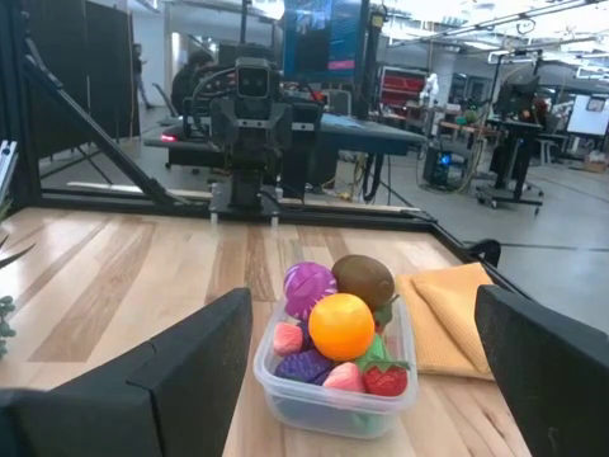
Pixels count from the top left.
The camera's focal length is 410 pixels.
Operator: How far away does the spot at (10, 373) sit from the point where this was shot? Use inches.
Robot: about 13.4 in
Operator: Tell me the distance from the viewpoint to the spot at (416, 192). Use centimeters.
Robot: about 484.9 cm
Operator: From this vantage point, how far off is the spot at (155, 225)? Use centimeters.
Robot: about 69.7 cm
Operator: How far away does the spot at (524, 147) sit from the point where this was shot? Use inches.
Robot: about 176.4 in
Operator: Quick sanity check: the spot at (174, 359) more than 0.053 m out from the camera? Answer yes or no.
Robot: yes
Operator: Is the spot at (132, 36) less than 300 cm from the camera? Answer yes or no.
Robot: no
